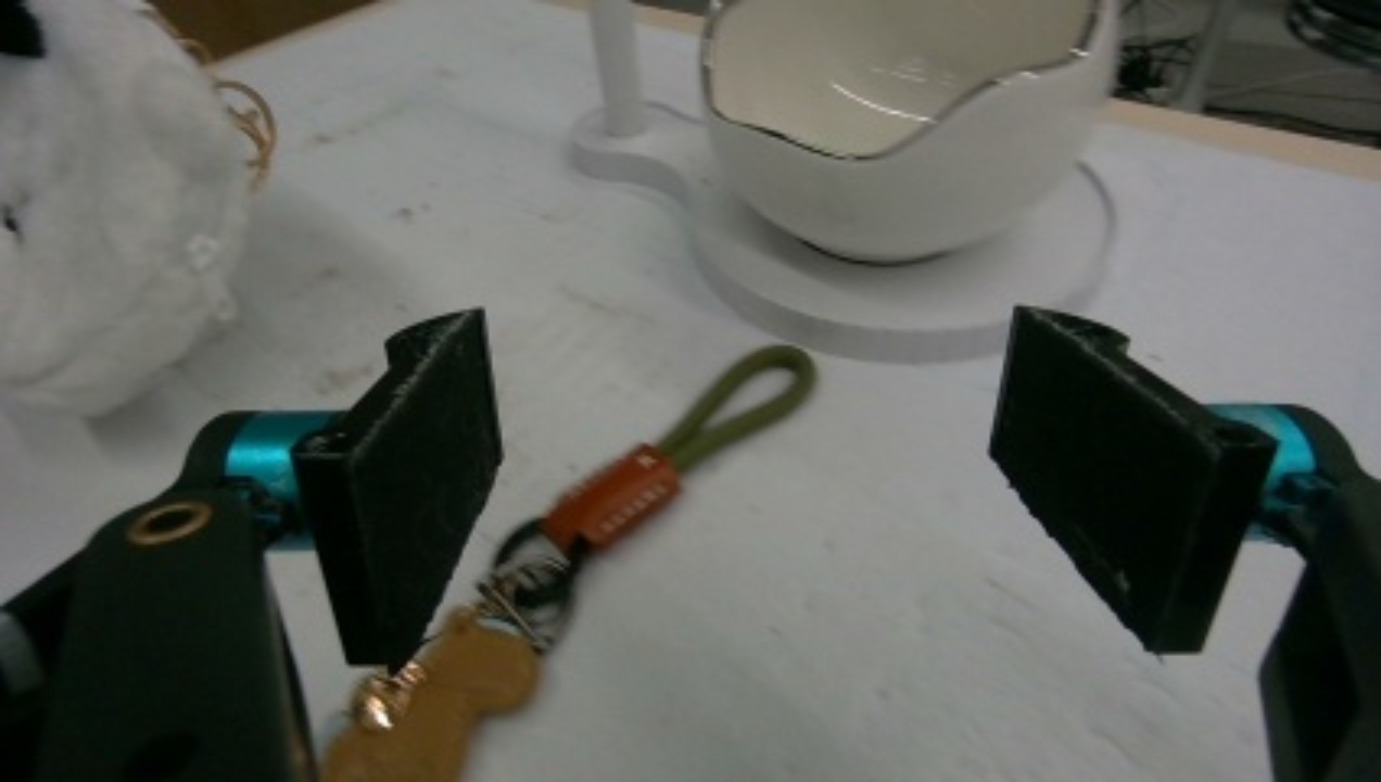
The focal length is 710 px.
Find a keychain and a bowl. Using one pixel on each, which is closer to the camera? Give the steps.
Keychain: pixel (418, 708), depth ≈ 16.6 cm
Bowl: pixel (903, 109), depth ≈ 27.8 cm
Compare the depths: 16.6 < 27.8
Closer: keychain
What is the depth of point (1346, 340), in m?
0.23
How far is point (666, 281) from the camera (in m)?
0.29
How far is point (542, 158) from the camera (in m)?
0.37
